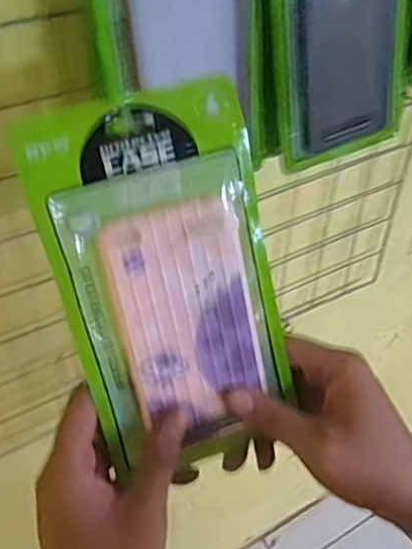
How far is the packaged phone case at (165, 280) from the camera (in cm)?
33.4
